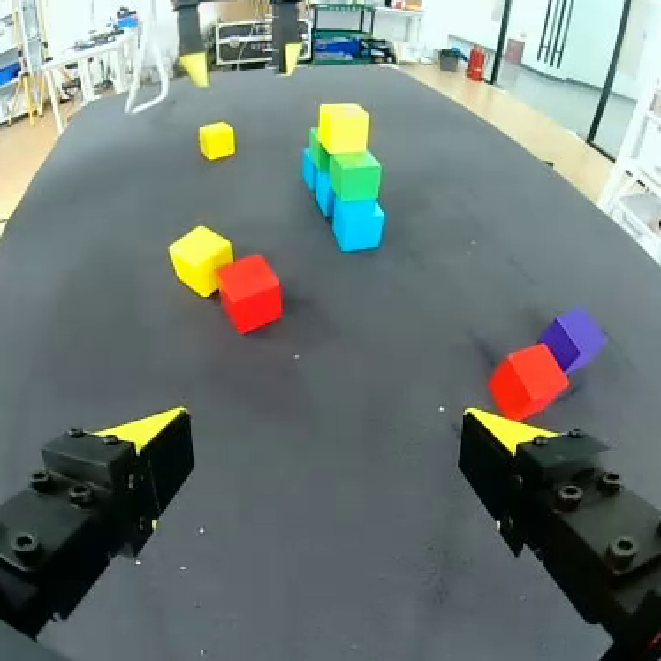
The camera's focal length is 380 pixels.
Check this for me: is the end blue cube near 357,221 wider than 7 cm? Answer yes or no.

no

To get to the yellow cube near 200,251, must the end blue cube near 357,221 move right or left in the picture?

left

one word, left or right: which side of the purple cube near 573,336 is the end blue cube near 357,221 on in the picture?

left

